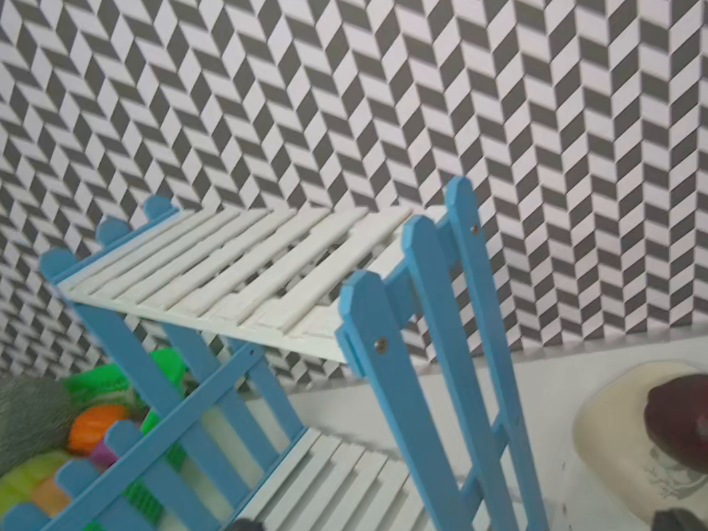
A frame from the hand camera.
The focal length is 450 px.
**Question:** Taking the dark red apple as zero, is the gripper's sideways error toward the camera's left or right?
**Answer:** left

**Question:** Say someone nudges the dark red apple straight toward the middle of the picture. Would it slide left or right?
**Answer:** left

